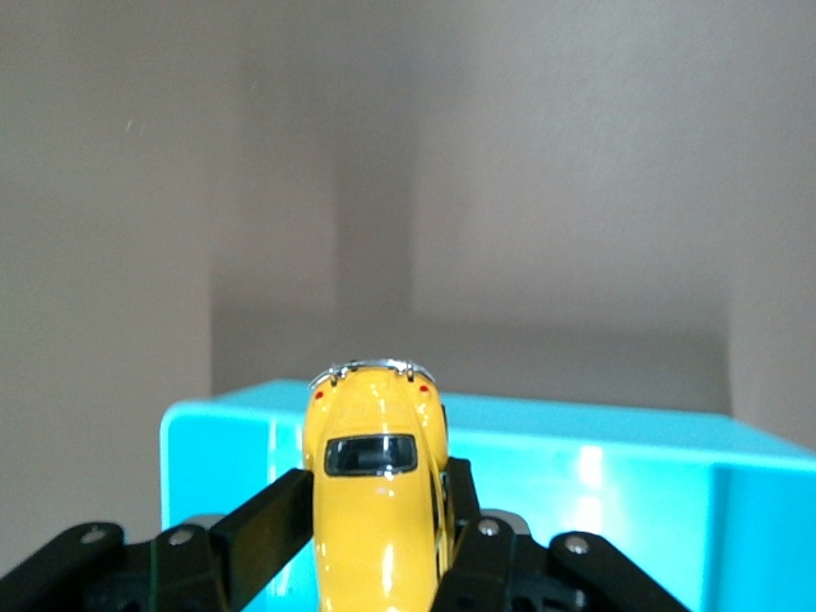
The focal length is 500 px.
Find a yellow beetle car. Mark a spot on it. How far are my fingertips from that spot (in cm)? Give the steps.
Where the fingertips would meet: at (378, 487), depth ≈ 16.4 cm
Yellow beetle car: at (375, 427), depth ≈ 14.2 cm
Forward = object depth - fingertip depth = 14.2 - 16.4 = -2.2 cm
Right of the fingertips ≈ 0.1 cm
Down from the fingertips ≈ -2.5 cm
Total distance = √(forward² + right² + down²) = √((-2.2)² + 0.1² + (-2.5)²) = 3.3 cm
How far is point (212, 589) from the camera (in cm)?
8.9
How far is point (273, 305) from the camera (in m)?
0.339
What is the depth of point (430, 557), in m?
0.140
